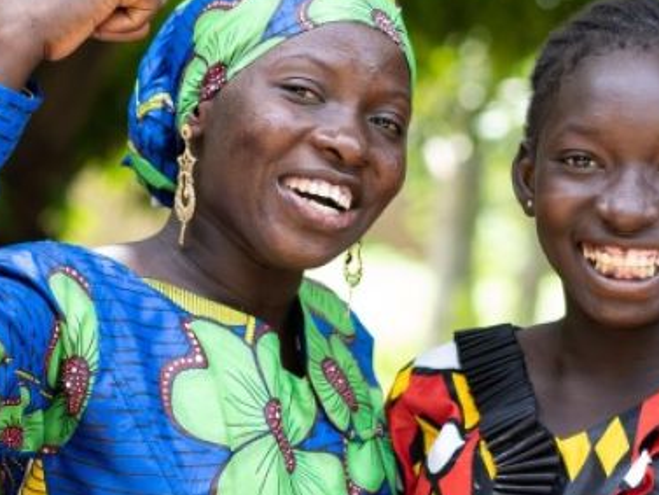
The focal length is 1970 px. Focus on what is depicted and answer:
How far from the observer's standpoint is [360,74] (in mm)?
2691

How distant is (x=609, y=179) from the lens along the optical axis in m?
2.71

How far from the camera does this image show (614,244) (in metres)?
2.69

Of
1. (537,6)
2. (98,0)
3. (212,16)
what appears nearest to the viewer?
(98,0)

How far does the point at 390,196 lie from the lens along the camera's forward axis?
2766mm

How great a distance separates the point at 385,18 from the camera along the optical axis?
9.10 ft

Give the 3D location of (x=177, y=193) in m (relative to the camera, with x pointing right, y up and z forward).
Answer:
(-0.21, 0.08, 2.74)

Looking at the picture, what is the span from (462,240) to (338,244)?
59.9 feet

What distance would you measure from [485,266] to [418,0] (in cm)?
3247

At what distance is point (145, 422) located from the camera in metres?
2.56

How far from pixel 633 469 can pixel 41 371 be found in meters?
0.78

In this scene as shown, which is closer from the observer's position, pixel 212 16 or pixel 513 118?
pixel 212 16

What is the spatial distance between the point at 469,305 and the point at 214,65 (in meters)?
19.0

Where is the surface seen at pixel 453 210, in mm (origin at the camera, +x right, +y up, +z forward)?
(1326, 394, 21463)

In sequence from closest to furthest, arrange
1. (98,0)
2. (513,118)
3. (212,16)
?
(98,0) < (212,16) < (513,118)

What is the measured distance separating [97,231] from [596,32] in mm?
23919

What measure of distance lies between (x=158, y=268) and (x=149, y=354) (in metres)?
0.17

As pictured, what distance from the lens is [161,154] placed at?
2871 mm

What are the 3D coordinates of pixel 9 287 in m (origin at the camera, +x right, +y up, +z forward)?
(-0.41, -0.05, 2.50)

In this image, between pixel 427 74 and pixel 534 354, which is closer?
pixel 534 354

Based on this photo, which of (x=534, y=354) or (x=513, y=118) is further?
(x=513, y=118)

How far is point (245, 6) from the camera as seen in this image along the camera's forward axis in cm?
275

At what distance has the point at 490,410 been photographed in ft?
9.15
